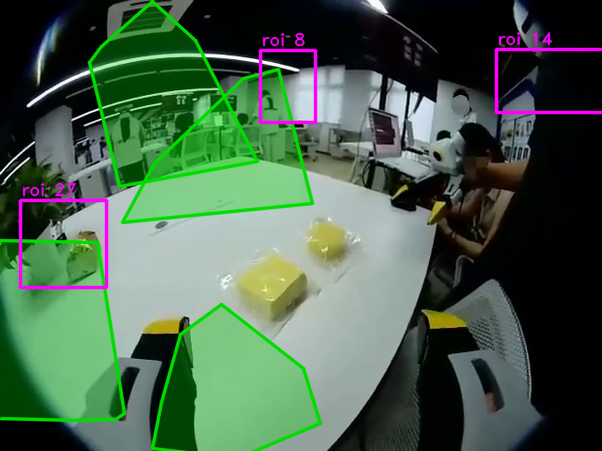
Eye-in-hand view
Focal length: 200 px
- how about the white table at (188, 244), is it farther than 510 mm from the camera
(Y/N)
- N
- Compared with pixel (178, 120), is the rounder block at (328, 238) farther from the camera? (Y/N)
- N
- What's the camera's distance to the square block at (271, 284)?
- Roughly 275 mm.
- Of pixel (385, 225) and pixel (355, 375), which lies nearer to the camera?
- pixel (355, 375)
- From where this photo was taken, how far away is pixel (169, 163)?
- Looks like 2380 mm.
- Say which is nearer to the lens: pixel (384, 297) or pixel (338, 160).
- The nearer one is pixel (384, 297).
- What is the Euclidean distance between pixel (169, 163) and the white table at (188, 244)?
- I'd say 2822 mm.
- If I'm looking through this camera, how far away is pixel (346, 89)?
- The camera is 4045 mm from pixel (346, 89).
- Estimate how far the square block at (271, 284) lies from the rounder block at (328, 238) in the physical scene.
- Roughly 159 mm.
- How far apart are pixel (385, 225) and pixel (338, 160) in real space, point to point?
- About 4394 mm apart.
